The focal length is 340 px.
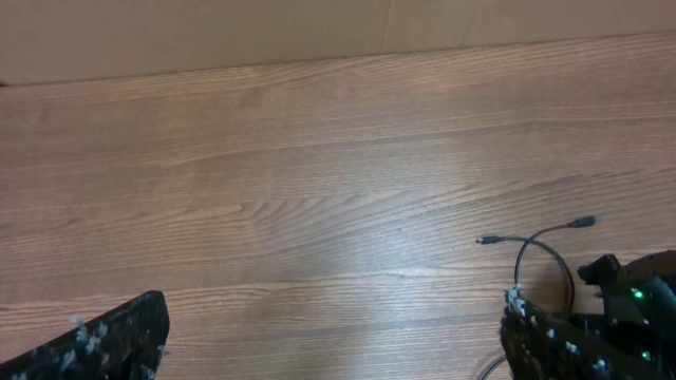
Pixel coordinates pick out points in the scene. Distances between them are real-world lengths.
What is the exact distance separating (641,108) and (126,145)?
2.876 feet

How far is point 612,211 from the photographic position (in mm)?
528

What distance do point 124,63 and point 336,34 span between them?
368mm

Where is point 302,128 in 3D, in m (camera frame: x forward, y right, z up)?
(0.578, -0.061, 0.105)

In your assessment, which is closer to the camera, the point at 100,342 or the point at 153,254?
the point at 100,342

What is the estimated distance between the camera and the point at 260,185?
1.804 feet

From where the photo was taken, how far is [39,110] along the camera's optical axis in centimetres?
59.6

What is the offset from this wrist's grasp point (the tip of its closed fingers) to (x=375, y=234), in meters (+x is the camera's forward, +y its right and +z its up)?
(0.429, 0.056, -0.034)

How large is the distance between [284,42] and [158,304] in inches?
21.86

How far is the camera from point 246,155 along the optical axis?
0.565 meters

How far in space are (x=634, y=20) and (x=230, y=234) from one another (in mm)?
770

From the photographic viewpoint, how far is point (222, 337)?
48.5 centimetres

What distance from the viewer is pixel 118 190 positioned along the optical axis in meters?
0.551

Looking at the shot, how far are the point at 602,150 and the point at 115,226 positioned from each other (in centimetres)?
79.2

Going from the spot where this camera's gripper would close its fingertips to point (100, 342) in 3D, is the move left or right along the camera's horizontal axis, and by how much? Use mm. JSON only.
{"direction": "left", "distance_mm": 48}

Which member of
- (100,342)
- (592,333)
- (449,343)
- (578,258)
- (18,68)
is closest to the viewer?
(100,342)

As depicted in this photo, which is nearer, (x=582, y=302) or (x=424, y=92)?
(x=582, y=302)

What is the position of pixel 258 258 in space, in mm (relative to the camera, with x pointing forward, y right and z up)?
(516, -122, -101)

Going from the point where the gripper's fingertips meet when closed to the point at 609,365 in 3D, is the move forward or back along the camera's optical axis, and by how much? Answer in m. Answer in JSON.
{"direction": "back", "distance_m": 0.035}

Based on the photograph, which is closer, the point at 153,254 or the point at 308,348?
the point at 308,348

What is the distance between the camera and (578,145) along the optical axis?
22.09 inches

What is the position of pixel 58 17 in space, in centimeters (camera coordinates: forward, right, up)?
(48.9, -40.3, 24.9)

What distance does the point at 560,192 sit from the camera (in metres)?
0.538

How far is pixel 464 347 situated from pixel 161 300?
1.581ft

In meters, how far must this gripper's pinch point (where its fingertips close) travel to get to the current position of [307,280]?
0.424

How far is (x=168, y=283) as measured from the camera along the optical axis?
50.7cm

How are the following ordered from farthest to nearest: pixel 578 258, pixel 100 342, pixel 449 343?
pixel 578 258, pixel 449 343, pixel 100 342
